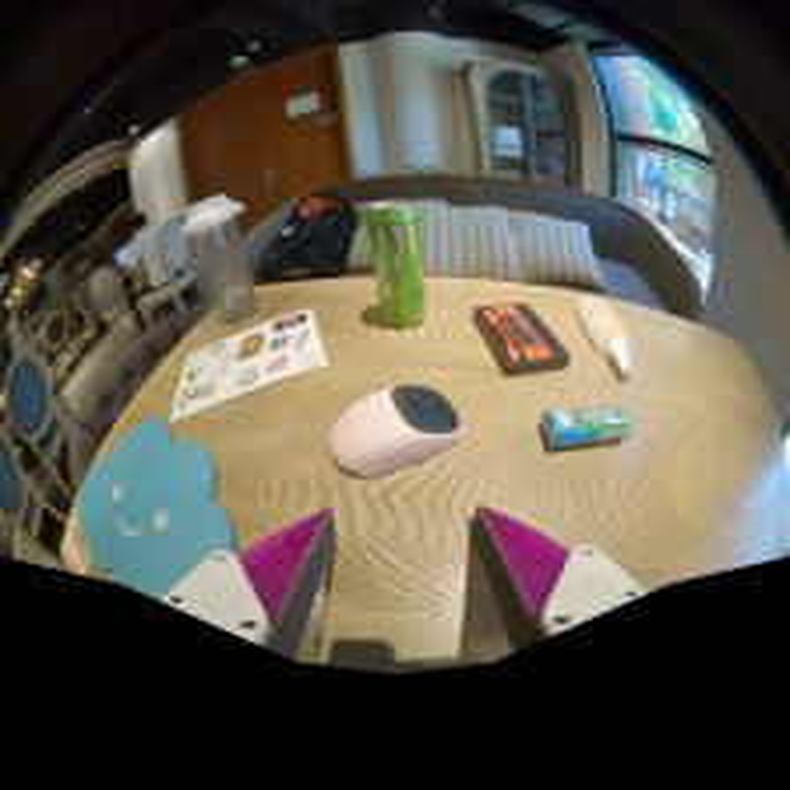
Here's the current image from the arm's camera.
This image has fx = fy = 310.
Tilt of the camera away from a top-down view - 45 deg
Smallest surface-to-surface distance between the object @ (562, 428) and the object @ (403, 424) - 6.7 cm
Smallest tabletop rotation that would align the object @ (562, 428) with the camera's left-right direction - 4 deg
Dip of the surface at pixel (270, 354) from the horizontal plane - 1 deg
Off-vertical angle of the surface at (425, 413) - 66 deg
